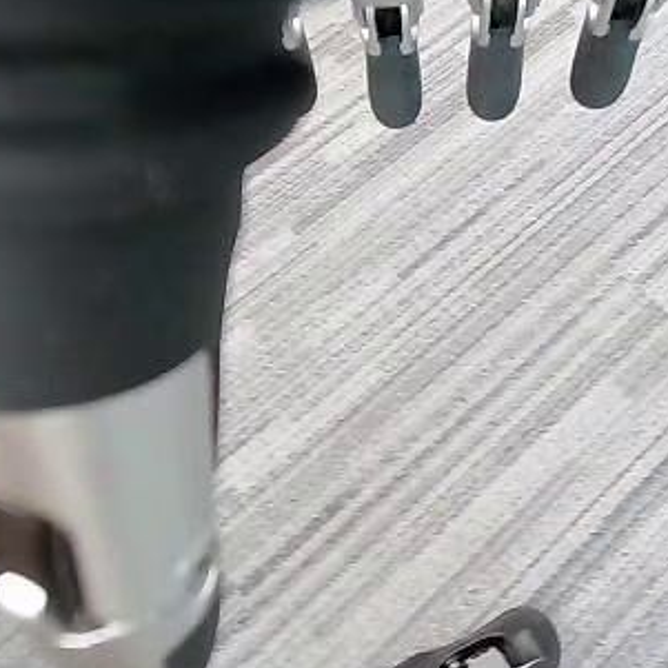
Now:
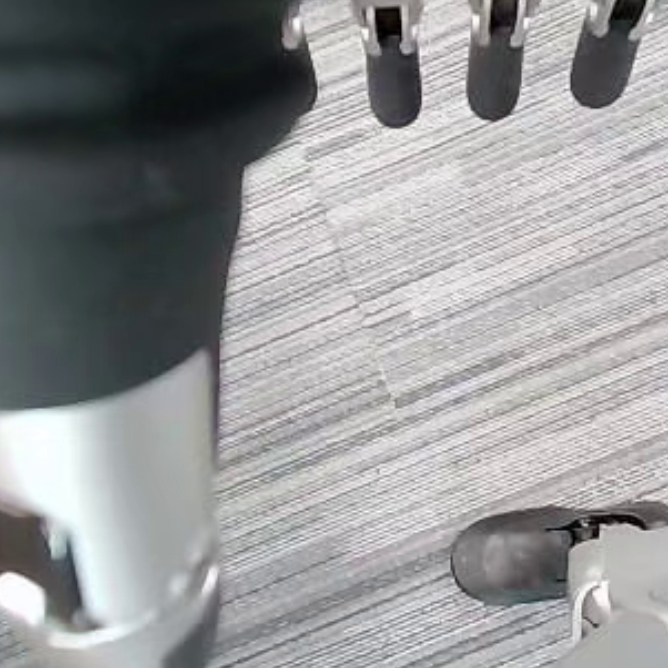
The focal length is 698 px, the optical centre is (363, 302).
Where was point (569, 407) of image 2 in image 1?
[412, 535]
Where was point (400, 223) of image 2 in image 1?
hidden
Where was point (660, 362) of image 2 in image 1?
[480, 464]
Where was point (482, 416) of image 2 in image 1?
[336, 570]
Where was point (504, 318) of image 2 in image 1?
[333, 458]
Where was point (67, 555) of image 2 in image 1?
on the gripper
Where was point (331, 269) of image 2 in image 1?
hidden
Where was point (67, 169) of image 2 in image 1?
on the gripper
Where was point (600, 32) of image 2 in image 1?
on the gripper
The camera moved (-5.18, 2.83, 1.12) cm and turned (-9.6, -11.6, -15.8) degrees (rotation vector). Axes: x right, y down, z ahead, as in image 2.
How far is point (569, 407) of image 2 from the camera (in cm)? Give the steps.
Same point in image 1: (412, 535)
Lens distortion: small
With the camera's turn undone = (412, 535) rotated by (9.6, 11.6, 15.8) degrees = (502, 440)
Shift in x = 502 − 569 = -67 px
Pixels from centre = 502 − 363 = 139 px
Depth = (focal length × move right − pixels from centre × move ahead) / shift = (698 × (-5.18) − 139 × 1.12) / (-67) = (-3615.64 − 155.68) / (-67) = -3771.32 / (-67) = 56.3 cm
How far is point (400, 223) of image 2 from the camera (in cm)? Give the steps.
Same point in image 1: hidden, so can't triangulate
Estimated depth ≈ 62.8 cm
